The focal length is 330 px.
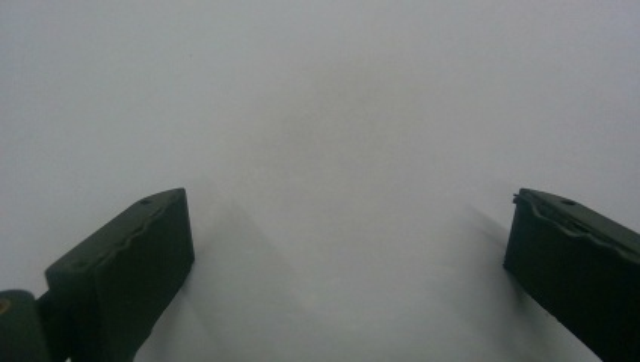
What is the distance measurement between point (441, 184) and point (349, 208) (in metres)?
0.035

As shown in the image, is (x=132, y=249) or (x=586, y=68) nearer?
(x=132, y=249)

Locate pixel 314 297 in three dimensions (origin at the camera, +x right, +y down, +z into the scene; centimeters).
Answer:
(-0.2, 3.8, 10.6)

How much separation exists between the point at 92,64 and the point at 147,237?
0.122 meters

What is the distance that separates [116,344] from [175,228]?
2.6 centimetres

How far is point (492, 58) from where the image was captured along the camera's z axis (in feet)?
0.462

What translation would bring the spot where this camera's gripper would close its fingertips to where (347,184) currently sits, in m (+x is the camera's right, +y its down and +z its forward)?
(0.002, -0.005, 0.008)

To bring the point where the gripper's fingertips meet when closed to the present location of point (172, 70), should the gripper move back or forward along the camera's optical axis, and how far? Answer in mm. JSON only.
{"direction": "forward", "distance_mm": 31}

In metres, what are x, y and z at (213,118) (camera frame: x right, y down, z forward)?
(-0.043, -0.025, 0.133)

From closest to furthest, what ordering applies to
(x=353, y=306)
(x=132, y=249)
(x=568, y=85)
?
(x=132, y=249) → (x=353, y=306) → (x=568, y=85)

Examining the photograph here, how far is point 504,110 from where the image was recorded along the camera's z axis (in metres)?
0.130

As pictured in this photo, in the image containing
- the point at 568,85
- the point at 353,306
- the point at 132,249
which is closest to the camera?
the point at 132,249

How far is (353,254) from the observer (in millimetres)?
111

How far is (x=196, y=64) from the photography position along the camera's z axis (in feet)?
0.472

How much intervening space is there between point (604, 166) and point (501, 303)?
2.61 inches

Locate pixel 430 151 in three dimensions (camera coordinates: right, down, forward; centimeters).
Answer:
(4.2, -1.1, 12.5)

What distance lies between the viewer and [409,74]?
13.8 cm

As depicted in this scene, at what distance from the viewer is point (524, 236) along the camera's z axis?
0.079m

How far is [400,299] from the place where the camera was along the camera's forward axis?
105 mm

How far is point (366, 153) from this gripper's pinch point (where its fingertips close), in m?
0.023

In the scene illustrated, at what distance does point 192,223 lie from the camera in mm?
117

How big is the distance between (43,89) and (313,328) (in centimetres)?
15.1

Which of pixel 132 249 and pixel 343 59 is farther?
pixel 343 59

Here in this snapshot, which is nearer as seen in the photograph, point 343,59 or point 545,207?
point 545,207

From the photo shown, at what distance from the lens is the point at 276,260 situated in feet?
0.362

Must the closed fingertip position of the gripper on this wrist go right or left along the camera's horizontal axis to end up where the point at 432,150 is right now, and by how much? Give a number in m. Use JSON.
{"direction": "right", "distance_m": 0.034}

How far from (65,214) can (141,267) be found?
0.259 ft
